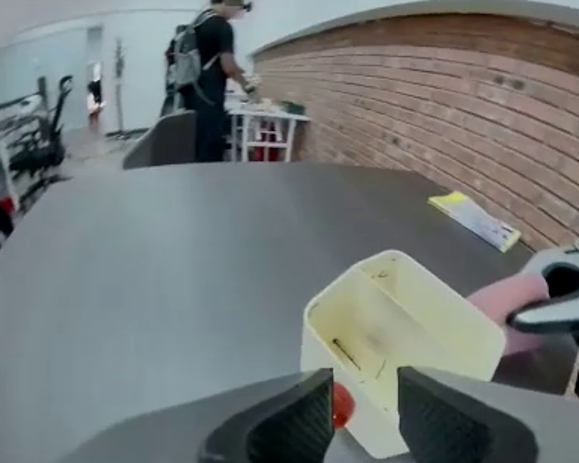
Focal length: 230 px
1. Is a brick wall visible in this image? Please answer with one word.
Yes
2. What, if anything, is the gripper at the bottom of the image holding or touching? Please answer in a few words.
Possibly a small red, rounded object between its jaws; a firm grip is unclear.
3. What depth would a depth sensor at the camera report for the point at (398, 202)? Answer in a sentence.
It's about 55.2 cm away.
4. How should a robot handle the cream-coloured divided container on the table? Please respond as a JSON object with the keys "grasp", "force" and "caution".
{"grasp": "pinch one upright side wall at the rim", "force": "gentle to moderate", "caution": "keep it level so that any contents do not fall out"}
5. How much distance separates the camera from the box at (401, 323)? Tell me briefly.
About 14.6 cm from the camera.
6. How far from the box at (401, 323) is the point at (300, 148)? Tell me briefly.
Around 210.4 cm, point to point.
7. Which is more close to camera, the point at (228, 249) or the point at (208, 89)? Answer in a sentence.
The closer one is the point at (228, 249).
